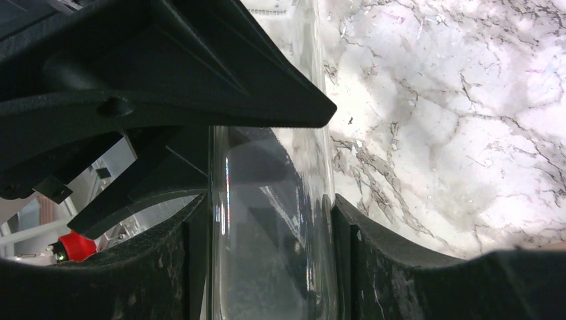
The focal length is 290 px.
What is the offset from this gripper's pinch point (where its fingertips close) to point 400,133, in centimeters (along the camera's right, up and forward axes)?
(12.0, 4.7, 13.8)

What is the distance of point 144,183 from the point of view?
16.4 centimetres

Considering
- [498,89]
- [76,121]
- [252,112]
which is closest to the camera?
[76,121]

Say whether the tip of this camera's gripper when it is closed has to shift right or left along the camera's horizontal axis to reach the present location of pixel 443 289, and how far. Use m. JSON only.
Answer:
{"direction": "right", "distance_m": 0.031}

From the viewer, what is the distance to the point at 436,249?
0.29m

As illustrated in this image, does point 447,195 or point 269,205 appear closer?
point 269,205

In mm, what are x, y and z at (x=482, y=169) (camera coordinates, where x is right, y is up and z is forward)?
(173, -7, 250)

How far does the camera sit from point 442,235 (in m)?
0.28

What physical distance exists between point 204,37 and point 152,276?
7.9 cm

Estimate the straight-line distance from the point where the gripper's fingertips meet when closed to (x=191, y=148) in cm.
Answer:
6.4

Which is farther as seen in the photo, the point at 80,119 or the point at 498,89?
the point at 498,89

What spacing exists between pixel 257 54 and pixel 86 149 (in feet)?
0.35

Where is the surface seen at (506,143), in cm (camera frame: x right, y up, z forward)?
(18.2, 1.6, 23.6)

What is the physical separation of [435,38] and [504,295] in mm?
271

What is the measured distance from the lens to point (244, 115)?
101 millimetres

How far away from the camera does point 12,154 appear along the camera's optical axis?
7.7cm

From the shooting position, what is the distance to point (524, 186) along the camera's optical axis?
234 mm

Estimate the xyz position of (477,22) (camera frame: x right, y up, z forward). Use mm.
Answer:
(155, 112, 230)

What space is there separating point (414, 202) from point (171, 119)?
26.6 cm

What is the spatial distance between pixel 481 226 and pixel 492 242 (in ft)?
0.05

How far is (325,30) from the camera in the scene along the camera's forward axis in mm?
312

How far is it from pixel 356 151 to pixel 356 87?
6.9 centimetres

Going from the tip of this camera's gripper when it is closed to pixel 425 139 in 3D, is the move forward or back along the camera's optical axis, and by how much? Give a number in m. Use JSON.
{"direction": "forward", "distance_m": 0.124}

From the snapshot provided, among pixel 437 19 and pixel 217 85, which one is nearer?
pixel 217 85

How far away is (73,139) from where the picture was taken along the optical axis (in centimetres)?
8.4

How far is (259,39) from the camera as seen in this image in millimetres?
113

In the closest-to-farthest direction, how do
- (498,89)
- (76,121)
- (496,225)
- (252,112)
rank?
(76,121) → (252,112) → (498,89) → (496,225)
